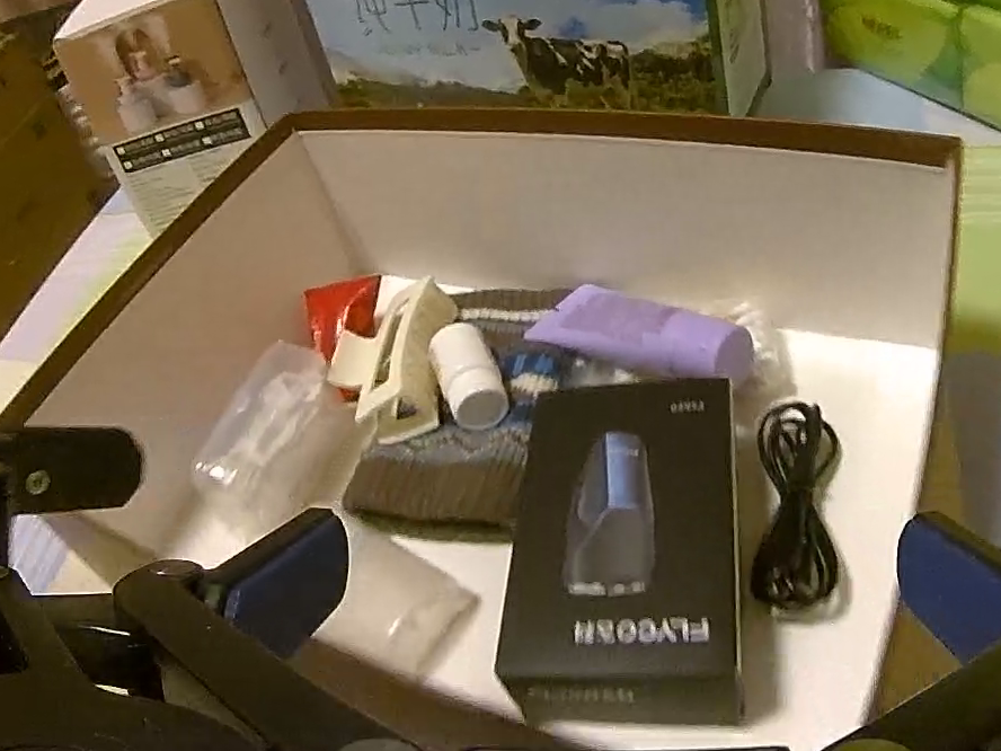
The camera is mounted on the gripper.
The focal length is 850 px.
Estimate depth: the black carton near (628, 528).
28.6 centimeters, roughly.
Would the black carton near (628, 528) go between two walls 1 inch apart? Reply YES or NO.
NO
